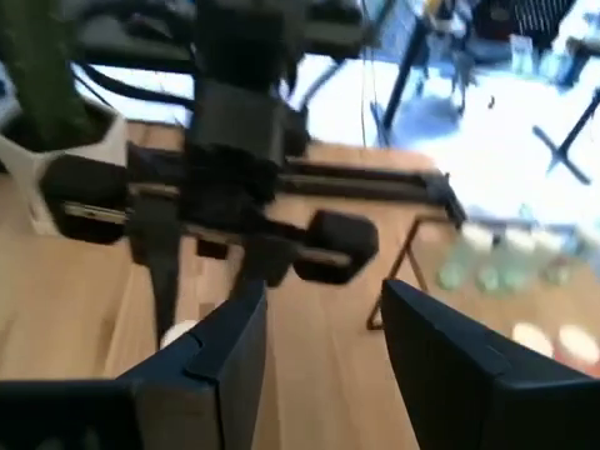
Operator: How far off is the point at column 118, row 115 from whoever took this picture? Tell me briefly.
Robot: Approximately 494 millimetres.
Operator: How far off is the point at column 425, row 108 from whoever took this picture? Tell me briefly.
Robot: Approximately 3206 millimetres.
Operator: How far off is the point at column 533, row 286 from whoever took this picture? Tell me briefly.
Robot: Approximately 386 millimetres.
